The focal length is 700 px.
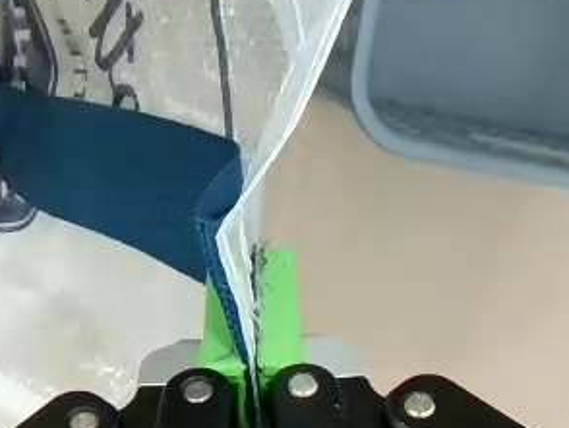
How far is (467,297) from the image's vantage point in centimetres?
39.5

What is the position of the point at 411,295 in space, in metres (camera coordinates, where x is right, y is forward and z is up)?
(0.071, 0.387, -0.046)

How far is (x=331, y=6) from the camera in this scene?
122 millimetres

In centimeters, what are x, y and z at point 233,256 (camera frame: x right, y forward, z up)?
(-0.9, 12.5, -0.8)

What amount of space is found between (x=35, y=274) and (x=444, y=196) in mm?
219

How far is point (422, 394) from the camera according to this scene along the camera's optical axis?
0.101 meters

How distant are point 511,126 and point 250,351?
0.299 m

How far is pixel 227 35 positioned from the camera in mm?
143

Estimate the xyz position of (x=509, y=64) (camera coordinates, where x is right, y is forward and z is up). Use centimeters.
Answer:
(12.4, 36.6, 8.0)

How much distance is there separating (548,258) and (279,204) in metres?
0.170

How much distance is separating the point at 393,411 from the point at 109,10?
0.409ft

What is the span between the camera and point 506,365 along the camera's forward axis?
1.359 feet

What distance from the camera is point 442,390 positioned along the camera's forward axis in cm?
10.1

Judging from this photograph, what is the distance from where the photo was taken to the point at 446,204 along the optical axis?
37.7 cm

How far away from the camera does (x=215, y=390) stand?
0.104m

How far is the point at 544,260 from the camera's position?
0.402 meters

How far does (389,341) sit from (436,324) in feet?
0.095
